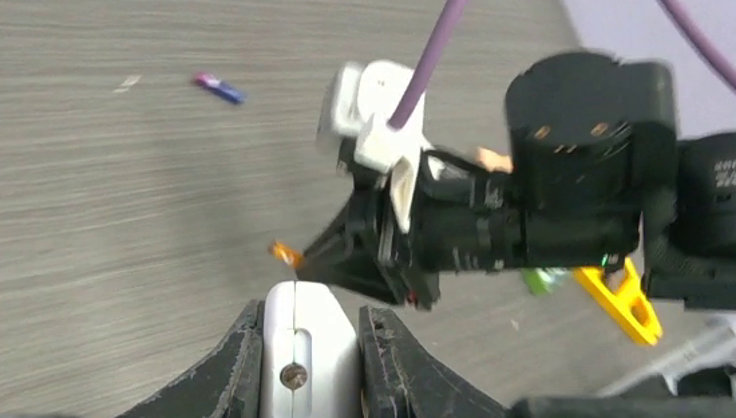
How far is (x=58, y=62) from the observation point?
0.424m

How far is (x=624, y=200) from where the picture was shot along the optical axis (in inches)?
10.98

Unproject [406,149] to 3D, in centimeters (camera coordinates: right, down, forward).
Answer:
(1.7, -2.7, 26.6)

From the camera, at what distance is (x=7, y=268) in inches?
13.92

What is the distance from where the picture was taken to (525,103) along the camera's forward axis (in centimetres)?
25.9

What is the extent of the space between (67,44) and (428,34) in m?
0.395

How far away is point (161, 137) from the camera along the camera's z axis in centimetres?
44.7

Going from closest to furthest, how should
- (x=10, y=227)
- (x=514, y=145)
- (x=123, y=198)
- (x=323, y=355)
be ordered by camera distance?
(x=323, y=355) → (x=514, y=145) → (x=10, y=227) → (x=123, y=198)

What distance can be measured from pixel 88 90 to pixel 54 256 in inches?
5.26

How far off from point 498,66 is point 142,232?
0.497 m

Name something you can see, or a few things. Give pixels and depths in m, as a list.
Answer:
- remote control (304,389): 0.103 m

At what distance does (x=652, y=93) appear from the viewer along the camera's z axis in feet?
0.795

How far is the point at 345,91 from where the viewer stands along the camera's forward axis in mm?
276

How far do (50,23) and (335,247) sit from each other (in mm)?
283

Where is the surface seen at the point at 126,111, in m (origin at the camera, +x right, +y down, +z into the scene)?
(-0.187, -0.075, 0.440)

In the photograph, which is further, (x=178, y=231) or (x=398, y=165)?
(x=178, y=231)

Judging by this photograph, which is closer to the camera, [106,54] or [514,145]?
[514,145]

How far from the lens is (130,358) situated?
0.375m
